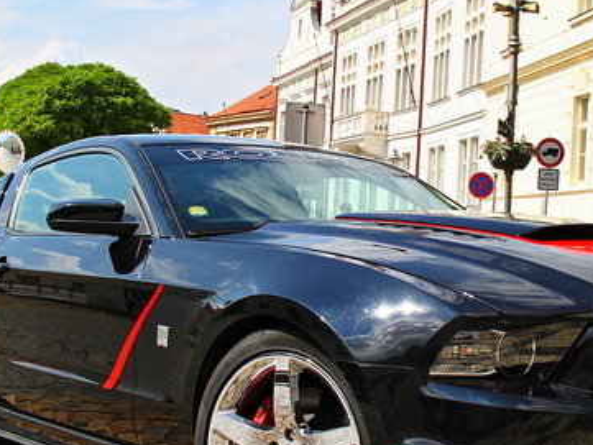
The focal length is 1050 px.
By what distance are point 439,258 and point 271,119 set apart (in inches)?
2364

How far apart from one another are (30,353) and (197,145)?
106 cm

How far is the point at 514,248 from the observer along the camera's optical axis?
10.5ft

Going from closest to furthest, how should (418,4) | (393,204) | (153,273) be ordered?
(153,273)
(393,204)
(418,4)

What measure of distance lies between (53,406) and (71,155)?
1.19 meters

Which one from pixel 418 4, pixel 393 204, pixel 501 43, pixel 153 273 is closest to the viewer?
pixel 153 273

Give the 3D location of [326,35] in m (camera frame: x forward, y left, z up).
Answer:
(51.78, -1.46, 9.21)

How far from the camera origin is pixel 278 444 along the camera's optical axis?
310 centimetres

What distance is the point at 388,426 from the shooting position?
272 cm

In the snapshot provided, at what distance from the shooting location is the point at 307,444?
2985 mm

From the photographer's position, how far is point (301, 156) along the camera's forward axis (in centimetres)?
452

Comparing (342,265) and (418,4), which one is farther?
(418,4)

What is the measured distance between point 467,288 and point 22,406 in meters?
2.31

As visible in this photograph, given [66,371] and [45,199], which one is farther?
[45,199]

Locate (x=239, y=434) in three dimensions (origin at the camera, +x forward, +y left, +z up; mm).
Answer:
(3172, 172, -636)

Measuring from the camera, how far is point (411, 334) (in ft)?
8.96

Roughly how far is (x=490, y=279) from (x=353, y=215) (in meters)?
1.15

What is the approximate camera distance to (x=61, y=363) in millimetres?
4036

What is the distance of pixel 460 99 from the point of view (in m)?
34.9

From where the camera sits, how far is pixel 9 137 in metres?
15.2

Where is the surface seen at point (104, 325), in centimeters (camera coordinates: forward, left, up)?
(380, 68, -37)

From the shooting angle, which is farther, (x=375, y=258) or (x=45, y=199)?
(x=45, y=199)

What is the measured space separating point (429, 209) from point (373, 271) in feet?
4.96
